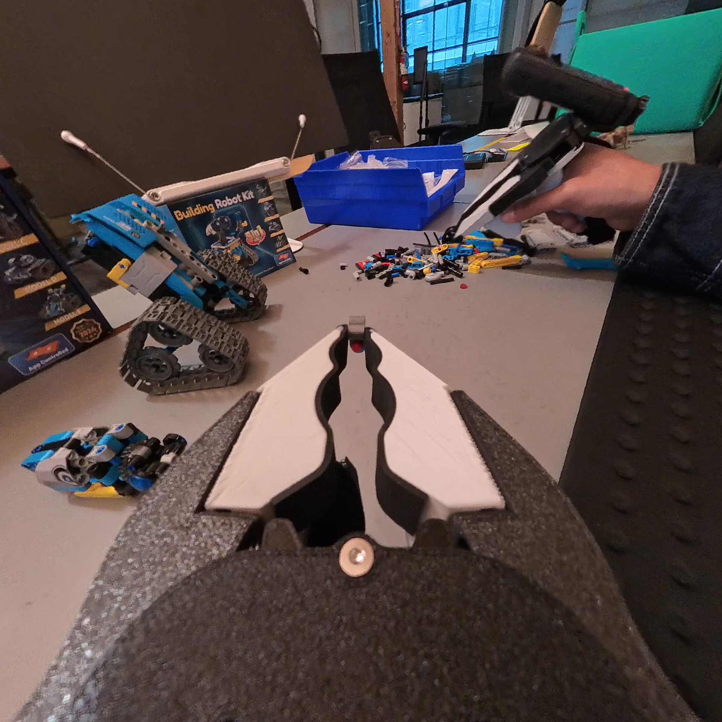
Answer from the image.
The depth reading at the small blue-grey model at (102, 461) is 19.2 cm.
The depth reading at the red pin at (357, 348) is 14.7 cm.
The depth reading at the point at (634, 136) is 98.5 cm.
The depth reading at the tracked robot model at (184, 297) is 28.3 cm.
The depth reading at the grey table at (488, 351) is 29.0 cm.
